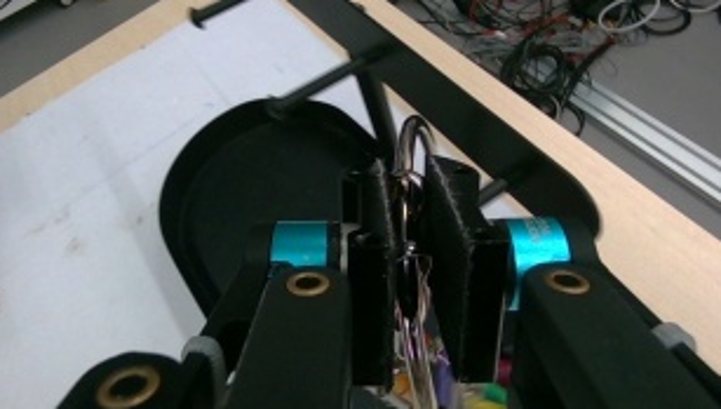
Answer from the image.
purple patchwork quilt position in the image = No purple patchwork quilt in view
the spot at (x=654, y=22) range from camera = 1291 mm
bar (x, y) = (x=419, y=66)
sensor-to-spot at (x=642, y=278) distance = 323 mm
